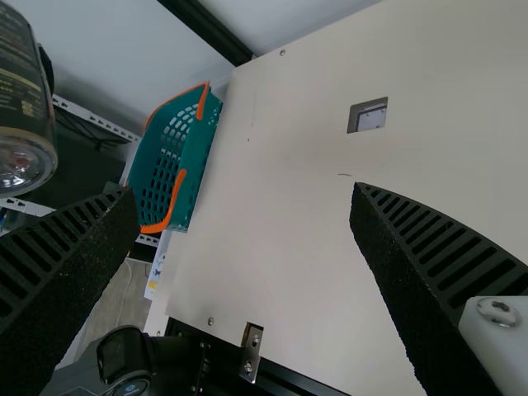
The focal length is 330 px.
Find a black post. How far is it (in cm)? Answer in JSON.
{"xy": [207, 29], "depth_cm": 71.2}
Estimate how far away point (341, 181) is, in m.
0.49
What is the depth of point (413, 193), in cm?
40.8
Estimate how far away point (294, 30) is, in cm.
71.8
